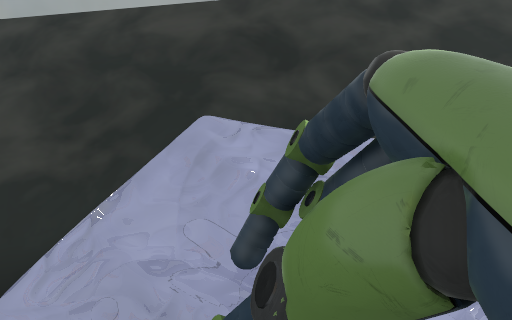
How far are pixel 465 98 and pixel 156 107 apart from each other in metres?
0.216

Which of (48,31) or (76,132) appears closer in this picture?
(76,132)

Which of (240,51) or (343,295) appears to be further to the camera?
(240,51)

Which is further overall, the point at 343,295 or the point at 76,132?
the point at 76,132

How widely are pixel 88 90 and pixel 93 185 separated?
0.076 m

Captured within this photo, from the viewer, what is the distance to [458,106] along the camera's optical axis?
0.281 feet

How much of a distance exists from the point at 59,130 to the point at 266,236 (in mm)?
145

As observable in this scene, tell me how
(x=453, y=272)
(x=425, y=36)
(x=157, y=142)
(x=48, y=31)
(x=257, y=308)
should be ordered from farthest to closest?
1. (x=48, y=31)
2. (x=425, y=36)
3. (x=157, y=142)
4. (x=257, y=308)
5. (x=453, y=272)

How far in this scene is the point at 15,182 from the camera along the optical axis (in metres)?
0.249

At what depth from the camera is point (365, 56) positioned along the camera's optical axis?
0.297 metres

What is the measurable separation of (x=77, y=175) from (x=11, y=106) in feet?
0.253

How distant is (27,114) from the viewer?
0.928 feet

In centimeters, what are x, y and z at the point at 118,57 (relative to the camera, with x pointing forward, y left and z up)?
(31.3, 8.8, 6.6)

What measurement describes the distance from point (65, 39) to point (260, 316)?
27.4 cm

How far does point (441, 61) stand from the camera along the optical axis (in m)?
0.103

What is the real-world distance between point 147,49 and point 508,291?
0.288m

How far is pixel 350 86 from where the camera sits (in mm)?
140

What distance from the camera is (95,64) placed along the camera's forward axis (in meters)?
0.310

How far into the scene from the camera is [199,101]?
0.919 ft

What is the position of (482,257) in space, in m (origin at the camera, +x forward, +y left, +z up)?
(0.068, -0.031, -0.014)

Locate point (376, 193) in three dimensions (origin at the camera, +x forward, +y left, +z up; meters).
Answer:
(0.085, -0.021, -0.006)

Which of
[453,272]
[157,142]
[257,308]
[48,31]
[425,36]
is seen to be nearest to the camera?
[453,272]

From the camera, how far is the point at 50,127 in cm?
27.4
